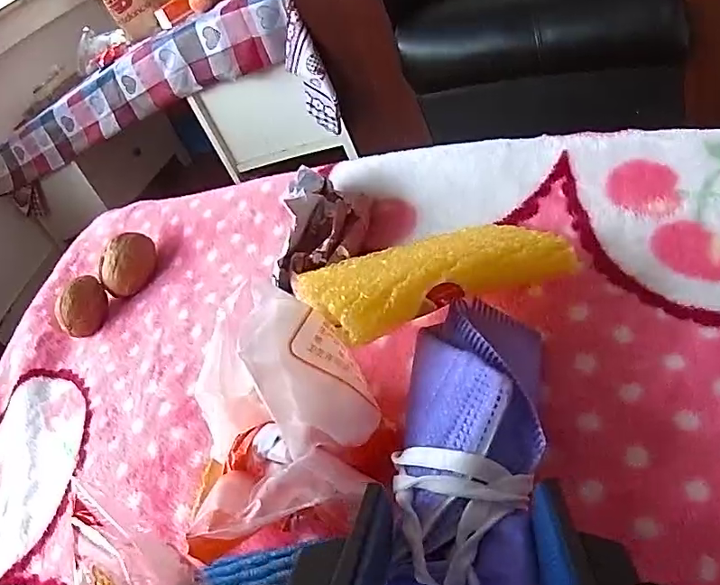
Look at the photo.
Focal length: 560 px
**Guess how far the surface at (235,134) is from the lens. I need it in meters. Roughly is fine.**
about 1.41 meters

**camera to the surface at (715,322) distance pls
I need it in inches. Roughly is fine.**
about 6 inches

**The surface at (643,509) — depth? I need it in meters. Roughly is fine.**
about 0.12 meters

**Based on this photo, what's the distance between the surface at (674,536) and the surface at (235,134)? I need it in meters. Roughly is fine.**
about 1.44 meters

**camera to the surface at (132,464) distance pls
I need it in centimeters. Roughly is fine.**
about 21 centimeters

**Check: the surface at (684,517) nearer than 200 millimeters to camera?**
yep

